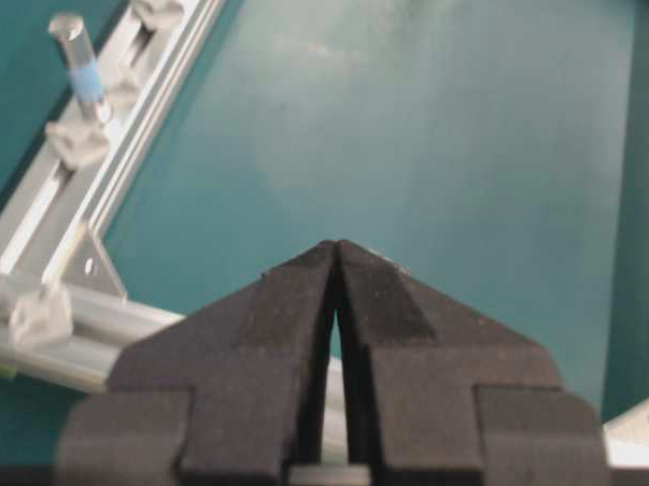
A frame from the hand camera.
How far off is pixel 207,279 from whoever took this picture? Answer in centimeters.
28.6 cm.
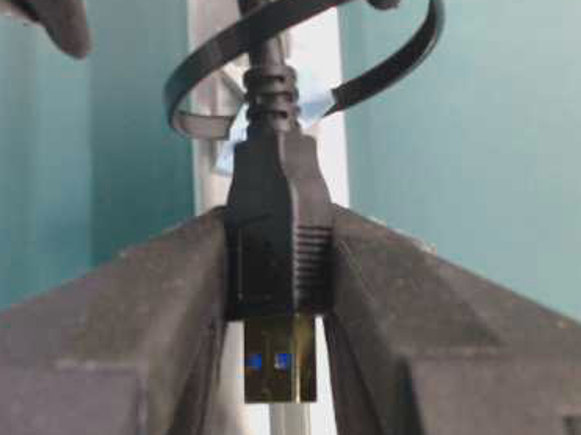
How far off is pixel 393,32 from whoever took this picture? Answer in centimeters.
22.7 cm.
